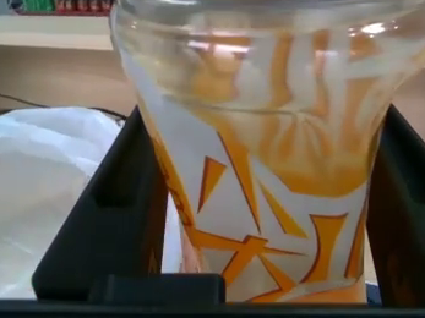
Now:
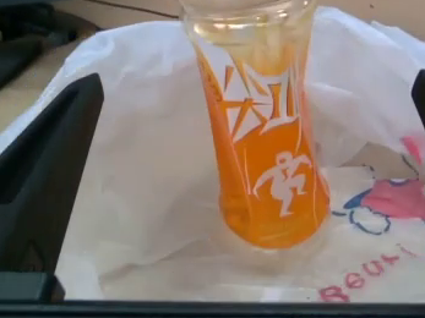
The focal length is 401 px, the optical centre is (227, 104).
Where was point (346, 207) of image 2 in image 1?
hidden
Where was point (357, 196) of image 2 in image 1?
hidden
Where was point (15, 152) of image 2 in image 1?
on the gripper
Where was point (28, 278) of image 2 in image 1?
on the gripper
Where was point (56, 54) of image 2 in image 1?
out of view
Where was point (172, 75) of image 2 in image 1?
out of view
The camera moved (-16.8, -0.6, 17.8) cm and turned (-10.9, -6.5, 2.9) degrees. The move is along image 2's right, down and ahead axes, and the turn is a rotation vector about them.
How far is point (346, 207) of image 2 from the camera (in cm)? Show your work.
In image 1: hidden, so can't triangulate
Depth by eye ≈ 26.9 cm
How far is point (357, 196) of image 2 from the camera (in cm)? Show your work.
In image 1: hidden, so can't triangulate
Depth by eye ≈ 27.4 cm
